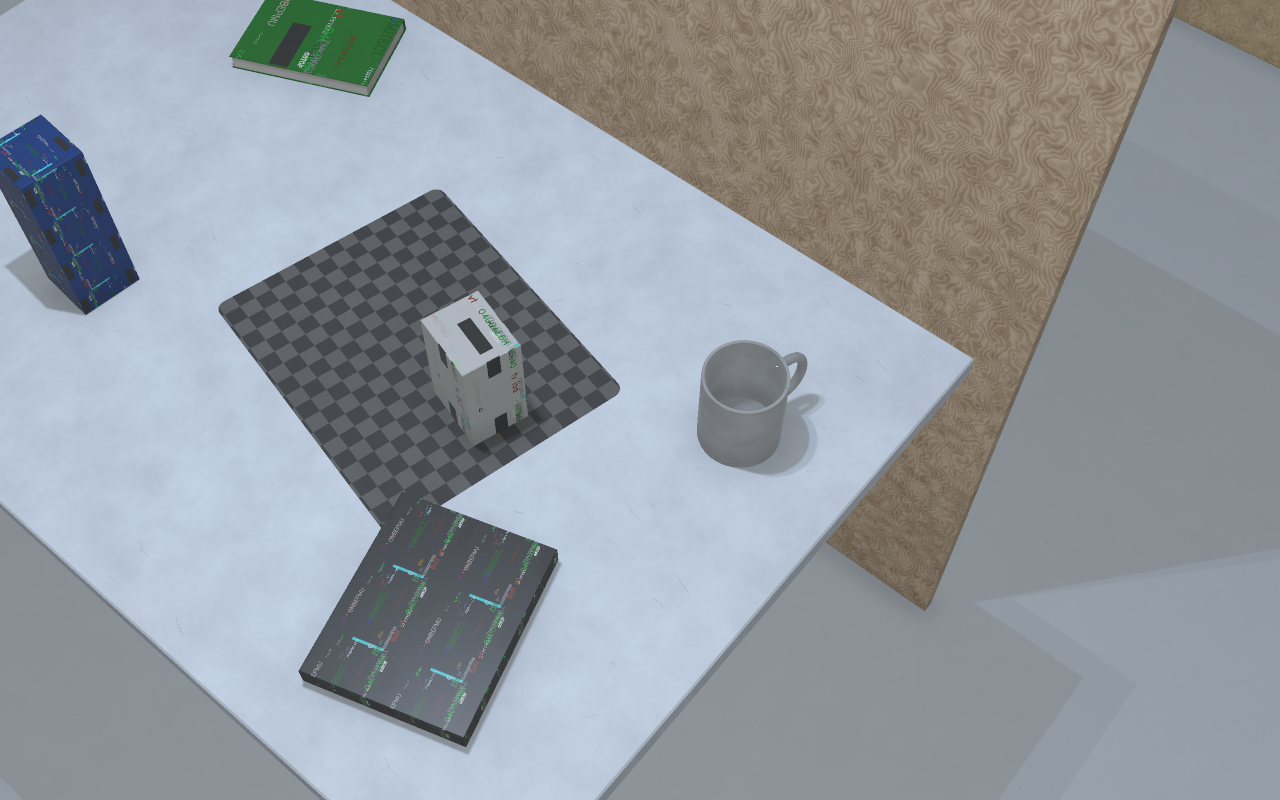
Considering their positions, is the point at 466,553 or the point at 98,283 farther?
the point at 98,283

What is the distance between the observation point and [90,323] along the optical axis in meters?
1.487

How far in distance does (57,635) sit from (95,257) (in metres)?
0.997

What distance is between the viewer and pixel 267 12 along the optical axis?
5.660 ft

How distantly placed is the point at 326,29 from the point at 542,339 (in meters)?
0.522

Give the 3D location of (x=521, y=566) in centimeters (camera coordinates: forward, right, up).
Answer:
(131.0, -10.9, -15.3)

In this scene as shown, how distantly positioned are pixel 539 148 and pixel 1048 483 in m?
1.190

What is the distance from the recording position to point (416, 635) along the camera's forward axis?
50.06 inches

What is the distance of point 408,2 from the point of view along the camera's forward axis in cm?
207.7

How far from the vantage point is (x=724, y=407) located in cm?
132.0

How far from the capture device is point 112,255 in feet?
4.817

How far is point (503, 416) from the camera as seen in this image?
1.400m

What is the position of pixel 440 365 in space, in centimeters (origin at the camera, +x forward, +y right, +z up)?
(136.1, -19.0, 3.3)

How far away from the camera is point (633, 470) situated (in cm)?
139.5

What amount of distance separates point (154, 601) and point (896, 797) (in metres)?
1.208

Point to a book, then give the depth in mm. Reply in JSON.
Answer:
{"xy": [319, 44], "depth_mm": 1695}

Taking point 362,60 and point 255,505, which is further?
point 362,60

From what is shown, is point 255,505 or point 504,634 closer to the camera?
point 504,634
